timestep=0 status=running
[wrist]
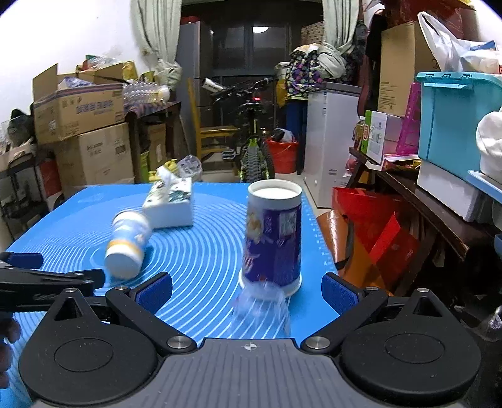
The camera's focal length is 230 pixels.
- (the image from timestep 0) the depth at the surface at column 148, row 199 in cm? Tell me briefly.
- Its depth is about 38.5 cm.
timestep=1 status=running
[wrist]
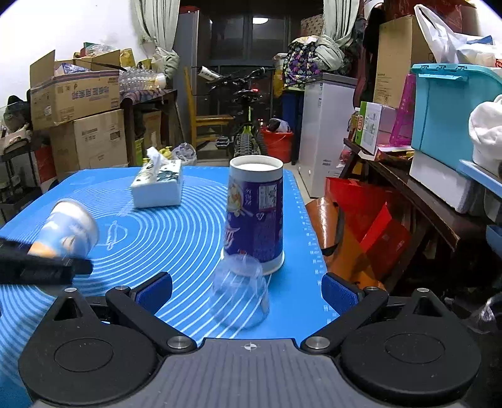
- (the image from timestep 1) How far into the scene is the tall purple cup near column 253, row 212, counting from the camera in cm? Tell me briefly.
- It's roughly 22.4 cm from the lens.
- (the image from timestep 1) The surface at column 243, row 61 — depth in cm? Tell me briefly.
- The depth is 238.0 cm.
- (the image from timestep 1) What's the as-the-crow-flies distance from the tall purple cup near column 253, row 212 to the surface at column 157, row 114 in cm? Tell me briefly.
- About 163.5 cm apart.
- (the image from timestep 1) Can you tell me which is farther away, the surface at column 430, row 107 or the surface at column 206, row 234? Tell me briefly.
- The surface at column 430, row 107 is farther.
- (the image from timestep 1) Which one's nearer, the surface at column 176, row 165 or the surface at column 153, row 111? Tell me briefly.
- The surface at column 176, row 165, by the look of it.
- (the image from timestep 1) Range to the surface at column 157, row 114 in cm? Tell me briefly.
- Approximately 149.4 cm.
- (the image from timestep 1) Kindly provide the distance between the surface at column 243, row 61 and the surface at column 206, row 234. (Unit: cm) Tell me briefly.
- Straight line: 283.5 cm.
